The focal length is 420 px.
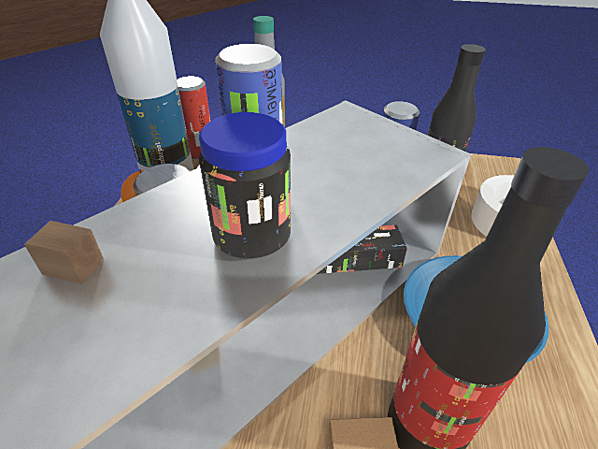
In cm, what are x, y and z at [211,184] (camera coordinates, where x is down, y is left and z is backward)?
(-2.9, 6.3, -30.2)

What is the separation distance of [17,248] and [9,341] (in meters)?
1.516

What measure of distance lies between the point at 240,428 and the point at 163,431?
73mm

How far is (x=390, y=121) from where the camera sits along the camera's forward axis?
0.531 m

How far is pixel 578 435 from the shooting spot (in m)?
0.400

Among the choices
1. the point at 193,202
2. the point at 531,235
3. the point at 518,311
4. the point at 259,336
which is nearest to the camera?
the point at 531,235

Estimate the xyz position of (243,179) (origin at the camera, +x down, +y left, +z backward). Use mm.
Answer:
(-31, 39, -290)

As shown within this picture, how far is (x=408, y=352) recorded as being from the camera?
1.103ft

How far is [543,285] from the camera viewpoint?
54.0 centimetres

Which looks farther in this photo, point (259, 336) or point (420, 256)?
point (420, 256)

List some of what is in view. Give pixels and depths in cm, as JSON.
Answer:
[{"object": "block", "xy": [64, 252], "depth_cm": 30.4}, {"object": "jar", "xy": [247, 183], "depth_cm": 29.1}, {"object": "bottle", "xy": [484, 311], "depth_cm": 25.0}, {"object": "can", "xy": [193, 109], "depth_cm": 69.1}]

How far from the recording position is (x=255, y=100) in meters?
0.333

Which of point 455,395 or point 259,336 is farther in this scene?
point 259,336

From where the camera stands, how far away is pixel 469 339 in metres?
0.258

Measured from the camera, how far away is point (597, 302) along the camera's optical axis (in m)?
1.381

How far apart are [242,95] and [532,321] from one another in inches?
10.11

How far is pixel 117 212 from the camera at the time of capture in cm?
39.2

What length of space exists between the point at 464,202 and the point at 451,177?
19.1 cm
